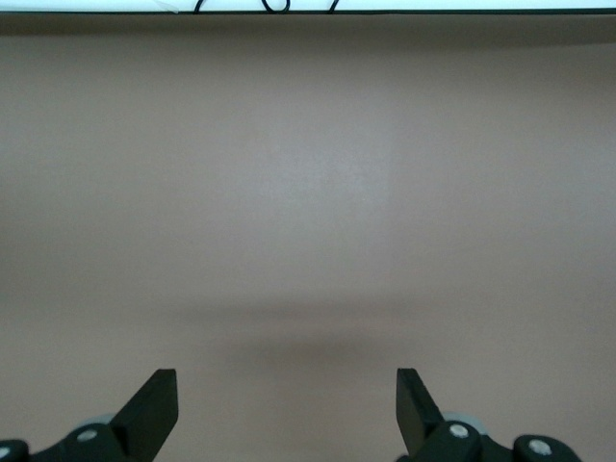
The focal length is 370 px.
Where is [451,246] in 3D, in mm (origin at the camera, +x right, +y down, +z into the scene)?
(231, 19, 611)

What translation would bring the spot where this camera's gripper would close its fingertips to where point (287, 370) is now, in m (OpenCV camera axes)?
(-0.029, 0.159, 0.447)

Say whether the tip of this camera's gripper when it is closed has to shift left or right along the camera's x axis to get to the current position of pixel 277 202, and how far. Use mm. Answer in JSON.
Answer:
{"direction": "left", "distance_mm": 44}

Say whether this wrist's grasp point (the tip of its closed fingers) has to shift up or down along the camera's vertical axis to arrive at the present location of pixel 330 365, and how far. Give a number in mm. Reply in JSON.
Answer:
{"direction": "down", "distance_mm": 151}

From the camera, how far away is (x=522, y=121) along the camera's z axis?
1.998 feet

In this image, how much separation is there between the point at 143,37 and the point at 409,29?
0.435 m

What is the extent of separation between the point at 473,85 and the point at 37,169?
72.8 centimetres

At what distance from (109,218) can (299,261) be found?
1.051ft

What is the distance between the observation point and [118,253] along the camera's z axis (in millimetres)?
608

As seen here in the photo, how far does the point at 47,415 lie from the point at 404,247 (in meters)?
0.650

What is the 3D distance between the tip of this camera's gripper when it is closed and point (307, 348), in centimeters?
46.4

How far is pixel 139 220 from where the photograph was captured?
1.995ft

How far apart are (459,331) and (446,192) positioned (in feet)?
0.757

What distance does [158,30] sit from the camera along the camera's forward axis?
1.983ft

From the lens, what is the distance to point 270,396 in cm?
61.2

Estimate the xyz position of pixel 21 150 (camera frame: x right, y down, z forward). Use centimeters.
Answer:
(-47.4, -13.8, 60.5)

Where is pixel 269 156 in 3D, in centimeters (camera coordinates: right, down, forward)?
(-6.7, -12.8, 60.8)

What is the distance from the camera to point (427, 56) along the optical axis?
607mm

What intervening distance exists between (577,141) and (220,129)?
0.586 m

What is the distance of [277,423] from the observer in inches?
24.12

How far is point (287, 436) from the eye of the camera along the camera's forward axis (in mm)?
613

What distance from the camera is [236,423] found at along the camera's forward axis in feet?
2.010
